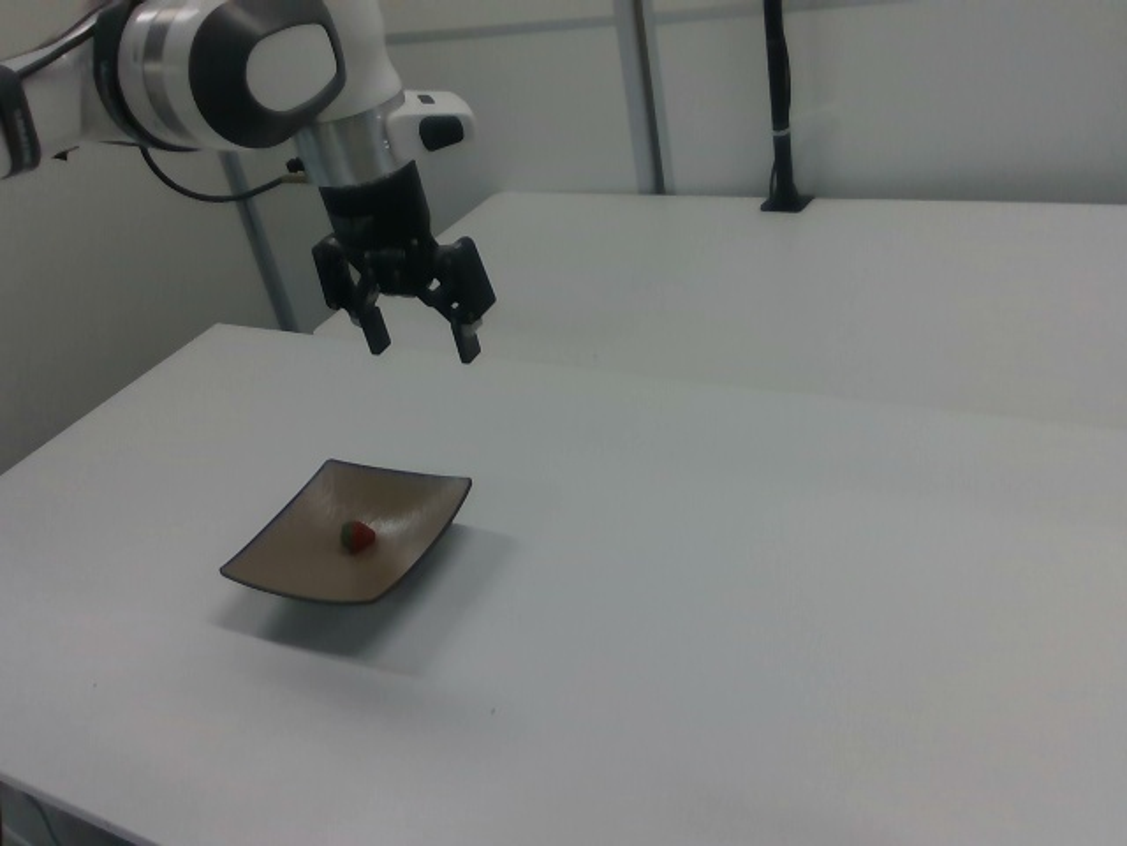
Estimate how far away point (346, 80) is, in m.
0.73
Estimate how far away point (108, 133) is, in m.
0.71
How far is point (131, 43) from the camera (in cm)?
67.2
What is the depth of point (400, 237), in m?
0.80
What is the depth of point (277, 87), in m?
0.66
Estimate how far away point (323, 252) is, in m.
0.86
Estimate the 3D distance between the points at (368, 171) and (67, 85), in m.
0.20
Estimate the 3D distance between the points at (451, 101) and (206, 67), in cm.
20.2
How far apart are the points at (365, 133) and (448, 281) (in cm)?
14.2
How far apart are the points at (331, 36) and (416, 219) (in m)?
0.15
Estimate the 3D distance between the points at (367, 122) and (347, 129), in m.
0.01
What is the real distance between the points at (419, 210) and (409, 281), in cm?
5.6
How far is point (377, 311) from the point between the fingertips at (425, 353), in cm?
5.5
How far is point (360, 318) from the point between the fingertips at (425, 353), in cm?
6.2
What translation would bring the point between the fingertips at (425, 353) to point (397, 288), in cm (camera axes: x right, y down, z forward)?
-1.6, -4.9, -4.7
